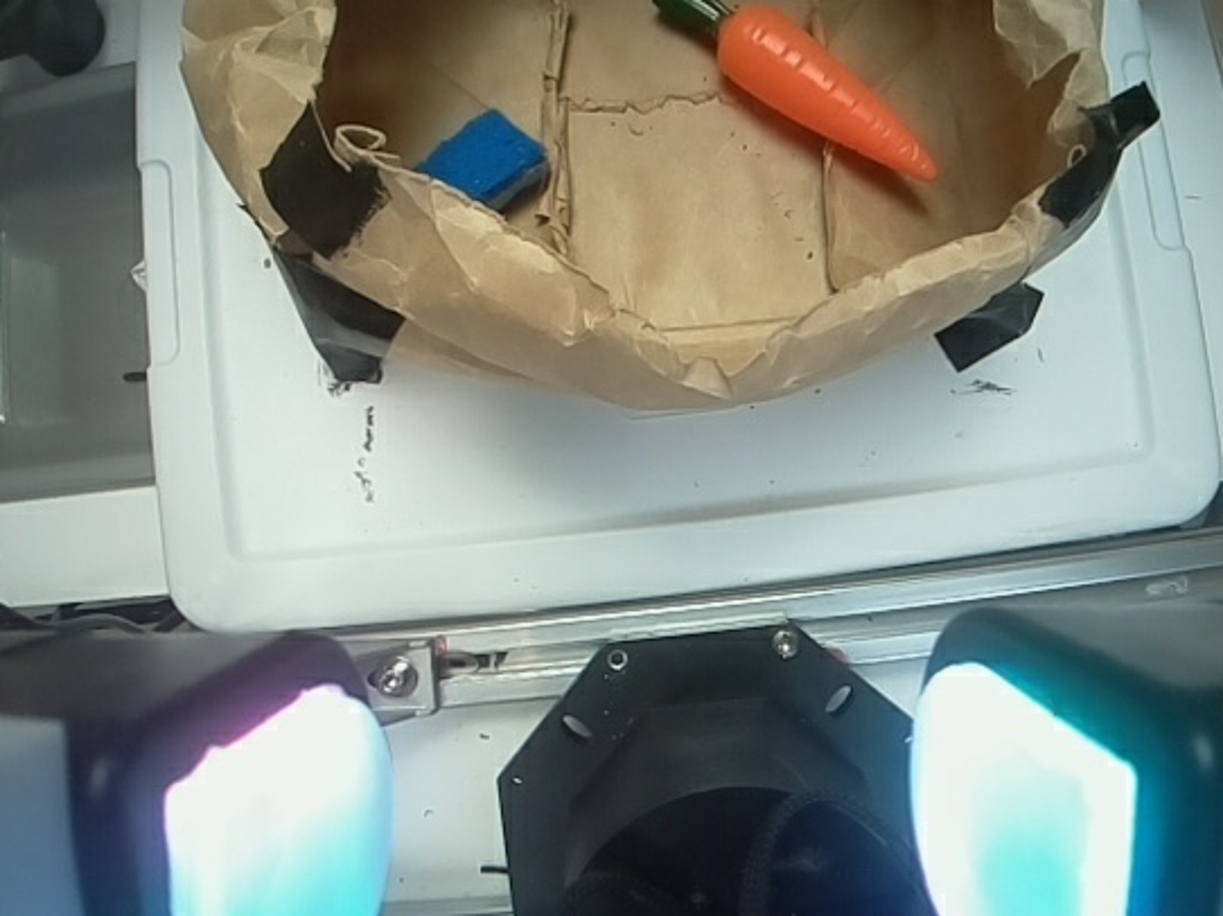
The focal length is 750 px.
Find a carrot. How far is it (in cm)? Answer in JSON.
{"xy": [822, 84], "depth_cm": 26.3}
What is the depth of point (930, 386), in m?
0.280
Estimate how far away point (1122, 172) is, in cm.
28.4
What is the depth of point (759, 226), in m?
0.285
